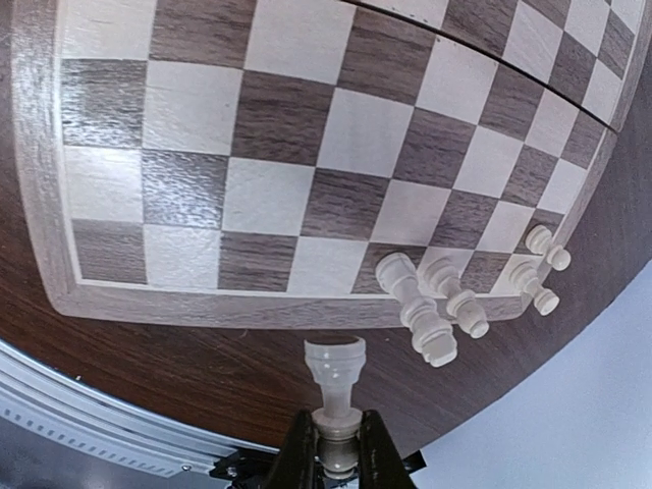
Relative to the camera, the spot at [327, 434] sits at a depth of 3.2 inches.
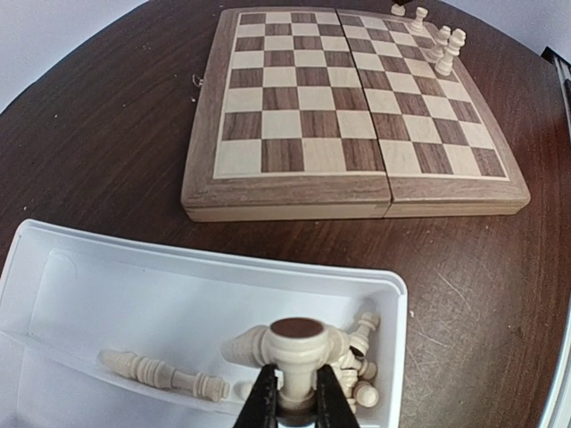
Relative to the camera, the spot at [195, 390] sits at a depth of 5.9 inches.
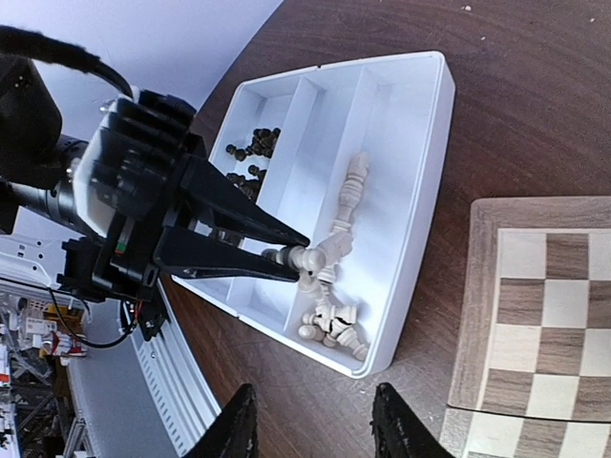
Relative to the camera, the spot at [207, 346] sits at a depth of 14.1 inches.
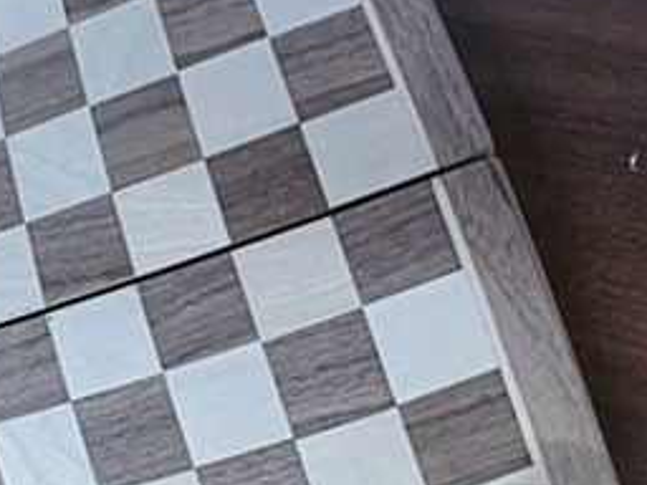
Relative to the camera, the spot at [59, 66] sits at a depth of 10.5 inches.
